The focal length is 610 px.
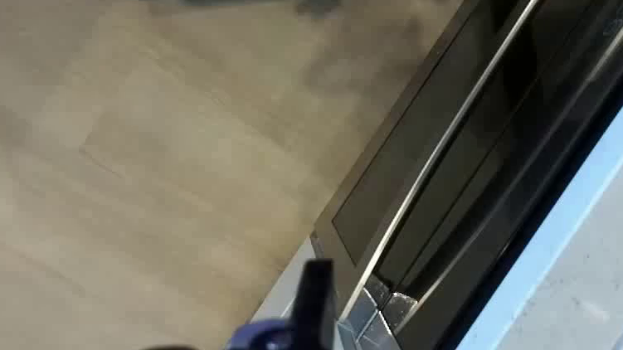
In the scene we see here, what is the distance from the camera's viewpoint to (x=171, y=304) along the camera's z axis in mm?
1276

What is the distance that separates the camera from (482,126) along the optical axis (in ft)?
1.77

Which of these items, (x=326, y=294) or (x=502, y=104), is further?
(x=502, y=104)

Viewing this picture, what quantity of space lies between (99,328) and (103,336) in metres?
0.02

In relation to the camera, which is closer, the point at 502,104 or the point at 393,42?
the point at 502,104

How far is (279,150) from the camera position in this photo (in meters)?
1.26

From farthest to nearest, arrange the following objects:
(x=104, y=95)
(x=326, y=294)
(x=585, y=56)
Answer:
1. (x=104, y=95)
2. (x=585, y=56)
3. (x=326, y=294)

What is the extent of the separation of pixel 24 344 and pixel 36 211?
270 millimetres

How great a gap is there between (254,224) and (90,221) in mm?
314

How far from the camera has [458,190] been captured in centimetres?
52.4

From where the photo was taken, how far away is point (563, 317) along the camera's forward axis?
1.167 feet

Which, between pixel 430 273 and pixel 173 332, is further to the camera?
pixel 173 332

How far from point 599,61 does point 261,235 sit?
93.3cm

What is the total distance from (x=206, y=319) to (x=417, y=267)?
871mm

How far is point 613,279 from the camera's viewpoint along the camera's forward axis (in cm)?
35.5

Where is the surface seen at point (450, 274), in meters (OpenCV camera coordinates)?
(0.102, 0.073, 0.432)

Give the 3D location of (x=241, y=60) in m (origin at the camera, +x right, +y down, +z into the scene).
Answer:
(-0.133, -0.222, 1.233)

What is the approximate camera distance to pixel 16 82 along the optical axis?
3.968ft

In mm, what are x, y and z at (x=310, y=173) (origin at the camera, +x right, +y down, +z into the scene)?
(0, -2, 1264)

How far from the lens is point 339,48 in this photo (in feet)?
4.05

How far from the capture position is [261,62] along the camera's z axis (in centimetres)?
123.5

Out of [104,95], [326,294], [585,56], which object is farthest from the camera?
[104,95]

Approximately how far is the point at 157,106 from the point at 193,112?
6.8 cm
